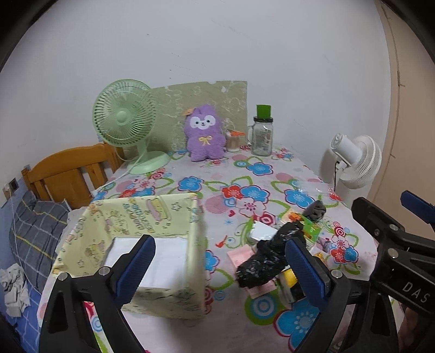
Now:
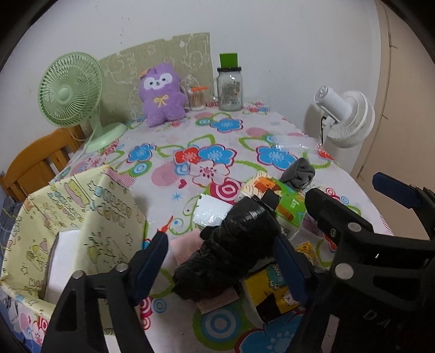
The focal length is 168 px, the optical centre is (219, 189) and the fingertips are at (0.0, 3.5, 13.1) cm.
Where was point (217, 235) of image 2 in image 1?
[269, 244]
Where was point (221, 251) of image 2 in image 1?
[274, 255]
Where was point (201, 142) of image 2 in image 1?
[241, 182]
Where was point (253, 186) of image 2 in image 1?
[287, 217]
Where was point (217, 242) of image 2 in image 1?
[270, 248]
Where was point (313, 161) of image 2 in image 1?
[326, 202]
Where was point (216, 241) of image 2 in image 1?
[270, 248]
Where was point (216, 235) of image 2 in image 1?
[269, 244]
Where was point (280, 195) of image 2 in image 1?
[303, 224]
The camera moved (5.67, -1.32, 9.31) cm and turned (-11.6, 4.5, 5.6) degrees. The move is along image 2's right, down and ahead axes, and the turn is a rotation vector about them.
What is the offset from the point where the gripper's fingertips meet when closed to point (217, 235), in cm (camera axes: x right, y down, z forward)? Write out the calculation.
Match in image 1: (269, 244)
Lens distortion: too large to triangulate
Estimated depth ≈ 12.8 cm
Right of the camera = (x - centre x) * depth / focal length = (217 - 219) * 12.8 / 168 = -0.2 cm
Down from the camera = (y - centre y) * depth / focal length = (235 - 189) * 12.8 / 168 = 3.5 cm
From the fingertips = (right, down, depth) - fingertips = (-0.2, 3.5, 12.8) - (0.0, 3.5, 13.1) = (-0.2, 0.0, -0.3) cm
If I closed now, would that point be between the fingertips? yes
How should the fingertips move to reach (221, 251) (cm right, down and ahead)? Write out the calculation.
Match in image 1: (274, 255)
Lens distortion: too large to triangulate
Estimated depth ≈ 12.5 cm
Right of the camera ≈ 0.2 cm
Down from the camera ≈ 4.9 cm
From the fingertips = (right, down, depth) - fingertips = (0.2, 4.9, 12.5) - (0.0, 3.5, 13.1) = (0.2, 1.4, -0.6) cm
If I closed now, would that point be between the fingertips? maybe
